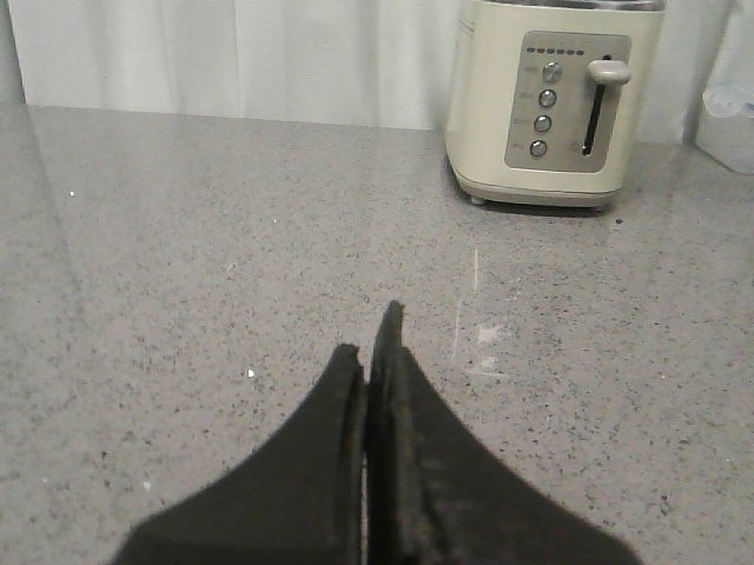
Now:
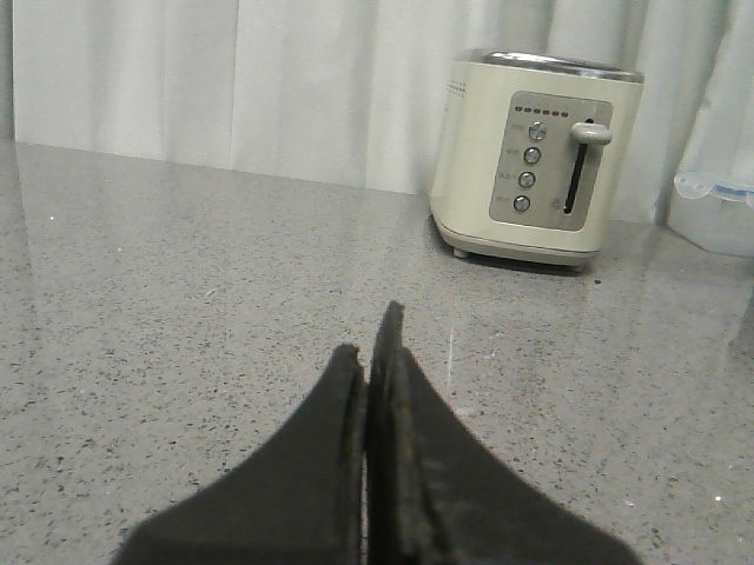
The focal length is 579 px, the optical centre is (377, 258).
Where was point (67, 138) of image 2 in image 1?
[78, 97]
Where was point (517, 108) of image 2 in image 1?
[530, 50]
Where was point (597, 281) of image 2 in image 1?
[619, 221]
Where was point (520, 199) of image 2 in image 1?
[536, 144]
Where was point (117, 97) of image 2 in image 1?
[121, 51]
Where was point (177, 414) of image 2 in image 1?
[208, 401]
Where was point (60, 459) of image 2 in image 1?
[104, 454]
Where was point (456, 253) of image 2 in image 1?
[473, 201]
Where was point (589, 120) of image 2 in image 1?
[607, 57]
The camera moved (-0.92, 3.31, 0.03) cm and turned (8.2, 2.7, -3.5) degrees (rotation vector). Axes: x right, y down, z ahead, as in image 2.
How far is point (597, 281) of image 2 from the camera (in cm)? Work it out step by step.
In image 1: (619, 221)
Lens distortion: small
With the camera's turn undone = (619, 221) rotated by (-8.2, -2.7, 3.5) degrees = (587, 318)
Shift in y = 318 - 281 = 37 px
Pixels from centre = 318 - 258 = 60 px
Depth = (focal length * move down - pixels from centre * move ahead) / shift = (579 * 3.31 - 60 * 0.03) / 37 = (1916.49 - 1.8) / 37 = 1914.69 / 37 = 51.7 cm
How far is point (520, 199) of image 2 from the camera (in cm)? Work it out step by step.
In image 1: (536, 144)
Lens distortion: small
With the camera's turn undone = (536, 144) rotated by (-8.2, -2.7, 3.5) degrees = (509, 238)
Shift in y = 238 - 199 = 39 px
Pixels from centre = 238 - 258 = -20 px
Depth = (focal length * move down - pixels from centre * move ahead) / shift = (579 * 3.31 - (-20) * 0.03) / 39 = (1916.49 - (-0.6)) / 39 = 1917.09 / 39 = 49.2 cm
